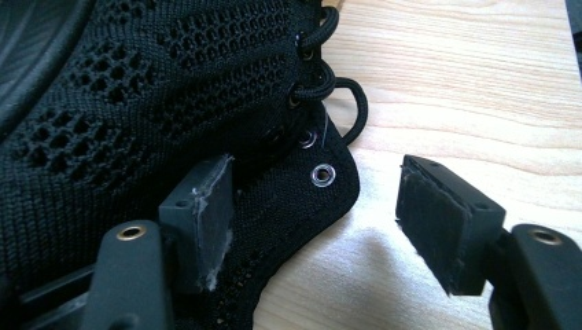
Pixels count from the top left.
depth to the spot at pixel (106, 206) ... 2.9 inches
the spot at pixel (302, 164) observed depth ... 4.6 inches
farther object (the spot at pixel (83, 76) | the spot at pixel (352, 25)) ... The spot at pixel (352, 25)
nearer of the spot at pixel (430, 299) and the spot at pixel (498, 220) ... The spot at pixel (498, 220)
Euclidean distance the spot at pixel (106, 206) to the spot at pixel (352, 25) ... 6.7 inches
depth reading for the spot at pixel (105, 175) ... 2.8 inches
